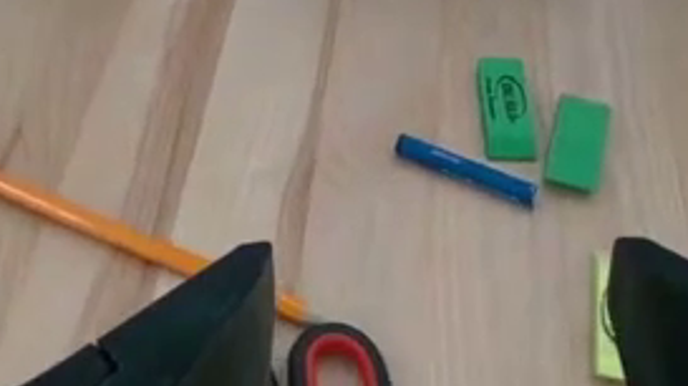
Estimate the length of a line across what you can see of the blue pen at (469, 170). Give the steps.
Real size ≈ 5.7 cm
Edge pixels: (396, 142), (536, 197)
Size in pixels = sqrt((536 - 396)^2 + (197 - 142)^2) = 150 px
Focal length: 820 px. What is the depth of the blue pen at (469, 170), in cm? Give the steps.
Depth = focal length * real size / size in pixels = 820 * 5.7 / 150 = 31.2 cm
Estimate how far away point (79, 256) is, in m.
0.28
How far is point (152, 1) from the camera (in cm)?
36.8
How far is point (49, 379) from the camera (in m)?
0.07
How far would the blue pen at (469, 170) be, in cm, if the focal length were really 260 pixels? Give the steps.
Depth = focal length * real size / size in pixels = 260 * 5.7 / 150 = 9.9 cm
